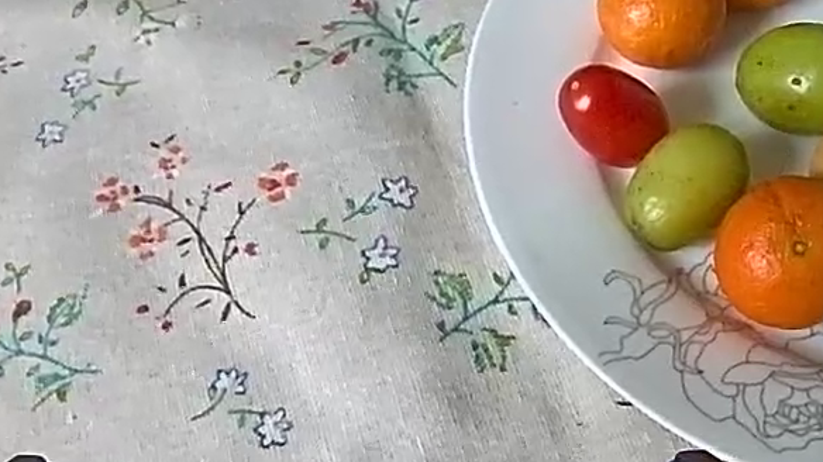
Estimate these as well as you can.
**Question:** Rotating the image by a half turn, which half holds the cherry tomato at [609, 110], right or left?
**Answer:** Left

**Question:** What sign is the cherry tomato at [609, 110]'s horizontal offset from centre if leftward counts as positive, positive or negative?
**Answer:** Negative

